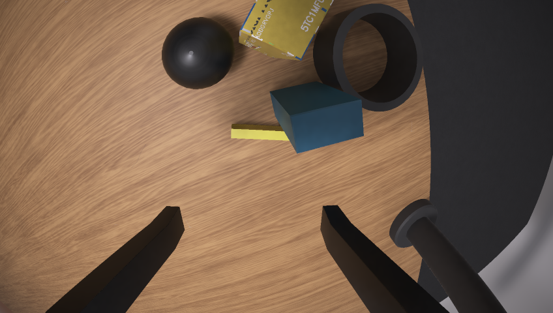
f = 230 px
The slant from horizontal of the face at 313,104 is 90 degrees.
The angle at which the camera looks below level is 63 degrees.
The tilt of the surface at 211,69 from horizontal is 39 degrees.
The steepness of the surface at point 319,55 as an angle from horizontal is 90 degrees.
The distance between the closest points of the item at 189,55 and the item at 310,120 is 42 mm.
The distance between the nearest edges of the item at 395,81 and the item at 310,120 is 4 mm.
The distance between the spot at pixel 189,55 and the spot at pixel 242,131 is 87 mm.
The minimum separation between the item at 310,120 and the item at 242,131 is 10 mm.
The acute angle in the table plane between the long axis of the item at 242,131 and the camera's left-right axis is 6 degrees.
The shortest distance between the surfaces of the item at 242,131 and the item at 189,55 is 44 mm.
